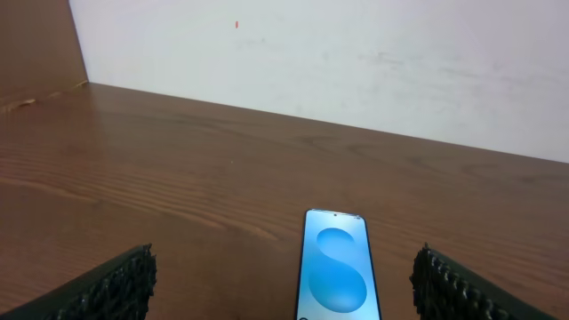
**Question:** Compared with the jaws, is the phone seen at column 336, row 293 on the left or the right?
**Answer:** right

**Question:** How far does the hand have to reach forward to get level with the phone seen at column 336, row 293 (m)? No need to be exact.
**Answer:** roughly 0.11m

